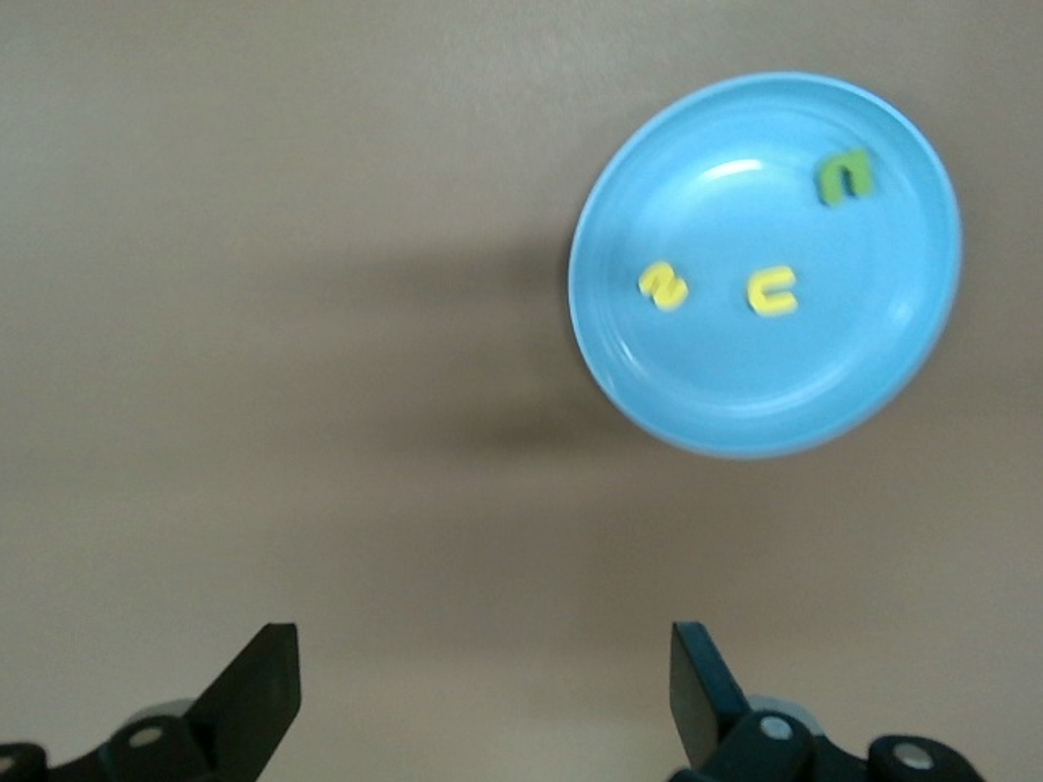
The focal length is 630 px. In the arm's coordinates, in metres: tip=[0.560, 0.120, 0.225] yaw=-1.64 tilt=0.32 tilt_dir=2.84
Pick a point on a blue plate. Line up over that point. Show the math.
Blue plate: at (766, 261)
Where the gripper would land: (536, 357)
Gap right in the picture: about 0.124 m
Gap up in the picture: about 0.056 m
Picture right, in the arm's axes = (cos(yaw), sin(yaw)) = (cos(-1.64), sin(-1.64)) = (-0.069, -0.998)
Picture up, in the arm's axes = (-sin(yaw), cos(yaw)) = (0.998, -0.069)
Move = gap right * picture right + gap up * picture up = 0.124 * (-0.069, -0.998) + 0.056 * (0.998, -0.069) = (0.047, -0.128) m
Goal = tip + move = (0.560, 0.120) + (0.047, -0.128) = (0.607, -0.008) m
Length of the move = sqrt(0.047^2 + (-0.128)^2) = 0.136 m
Lined up already (within 0.02 m)? 0.136 >= 0.02, so no
